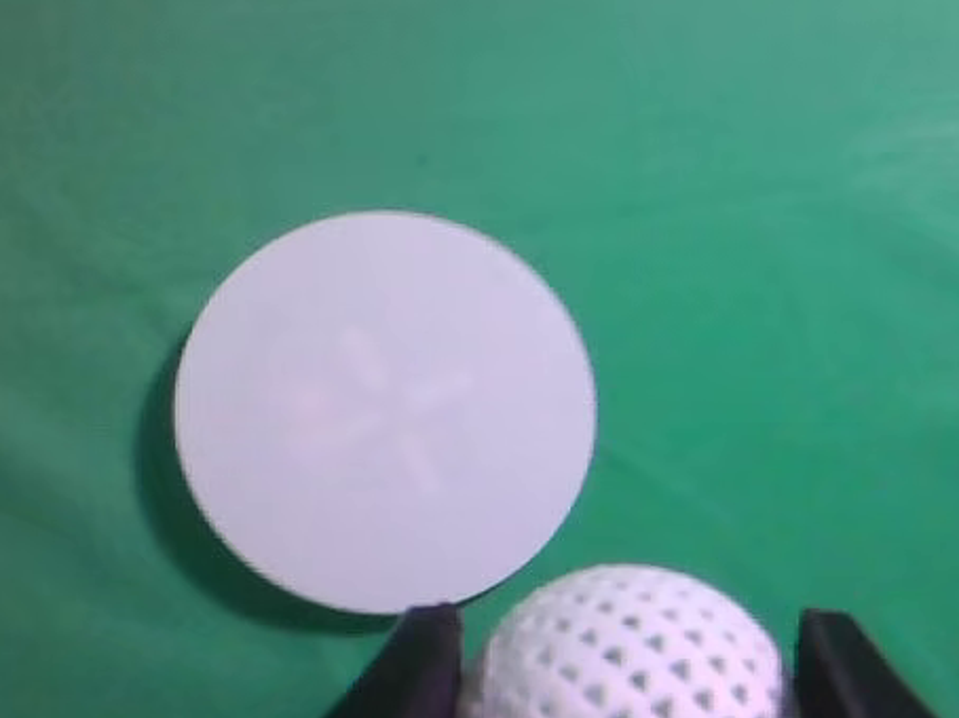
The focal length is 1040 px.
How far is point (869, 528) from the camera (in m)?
0.303
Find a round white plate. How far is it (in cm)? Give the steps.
Position in the image: (389, 404)
Opposite edges: (174, 411), (594, 411)
Size in the image = 594 - 174 = 420 px
True size: about 12.0 cm
Distance from the camera = focal length * true size / size in the image = 1040 * 12.0 / 420 = 29.7 cm
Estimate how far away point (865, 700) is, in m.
0.096
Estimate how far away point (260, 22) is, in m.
0.320
